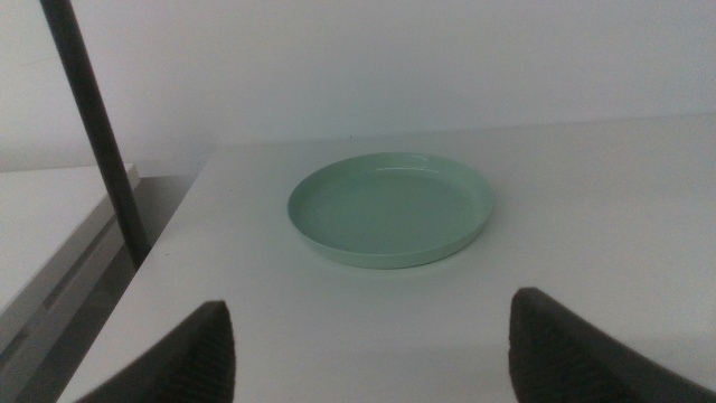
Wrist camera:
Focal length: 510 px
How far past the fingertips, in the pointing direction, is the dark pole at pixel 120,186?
30.2 centimetres

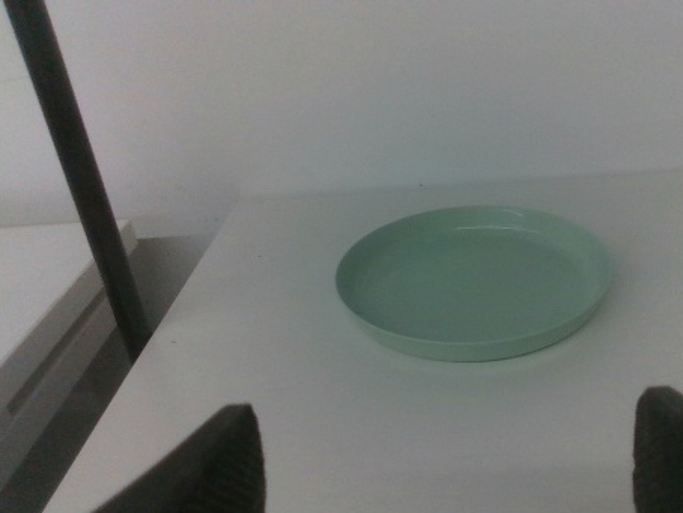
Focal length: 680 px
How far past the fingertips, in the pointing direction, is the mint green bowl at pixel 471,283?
34.7 centimetres

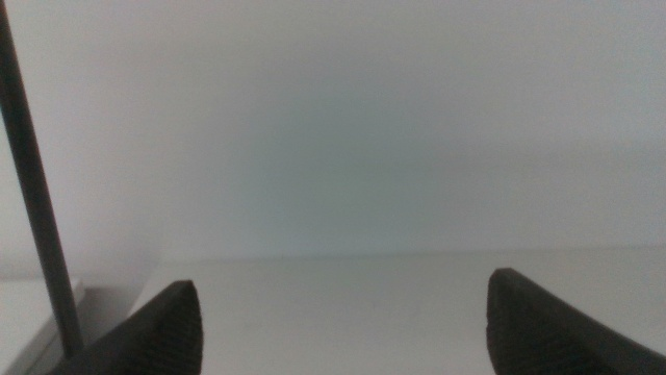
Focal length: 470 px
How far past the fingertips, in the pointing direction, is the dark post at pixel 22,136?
26.5 centimetres

